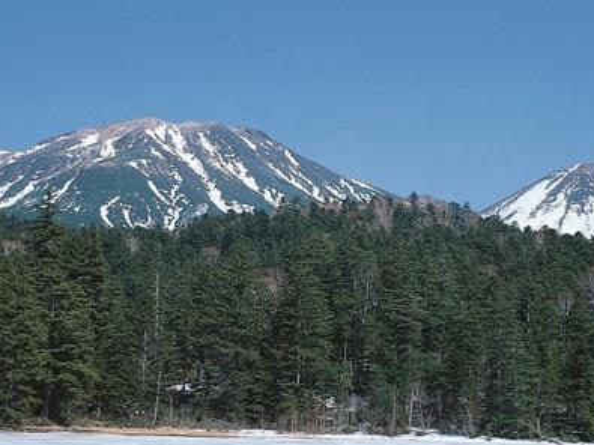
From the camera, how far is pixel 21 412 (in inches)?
2268

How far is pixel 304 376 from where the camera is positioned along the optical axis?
7686 centimetres

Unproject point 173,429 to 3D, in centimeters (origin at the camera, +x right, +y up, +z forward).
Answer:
(-877, -1471, 6547)

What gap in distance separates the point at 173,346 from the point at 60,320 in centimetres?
1521

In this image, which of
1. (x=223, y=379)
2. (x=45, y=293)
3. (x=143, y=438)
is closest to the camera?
(x=143, y=438)

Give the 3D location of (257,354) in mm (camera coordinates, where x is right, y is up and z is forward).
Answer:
(-3314, -11162, 78126)

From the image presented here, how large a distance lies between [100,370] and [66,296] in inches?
277

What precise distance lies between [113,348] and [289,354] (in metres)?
14.4

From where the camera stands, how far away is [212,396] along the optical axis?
256ft

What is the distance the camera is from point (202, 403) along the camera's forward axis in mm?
76822

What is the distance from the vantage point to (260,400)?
2931 inches

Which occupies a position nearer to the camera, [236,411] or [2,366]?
[2,366]

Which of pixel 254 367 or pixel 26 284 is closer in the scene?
pixel 26 284

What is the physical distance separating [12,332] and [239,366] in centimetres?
2384

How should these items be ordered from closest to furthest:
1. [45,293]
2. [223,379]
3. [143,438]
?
[143,438], [45,293], [223,379]

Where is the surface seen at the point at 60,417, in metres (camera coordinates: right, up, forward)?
(-15.98, -13.19, 62.57)

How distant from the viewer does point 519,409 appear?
76616 millimetres

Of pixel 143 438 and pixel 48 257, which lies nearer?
pixel 143 438

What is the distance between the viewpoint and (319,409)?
249ft

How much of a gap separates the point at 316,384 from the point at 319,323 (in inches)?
199

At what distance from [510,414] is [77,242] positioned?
129 feet

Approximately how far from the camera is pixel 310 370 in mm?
76124

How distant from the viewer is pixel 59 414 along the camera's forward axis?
62617 millimetres
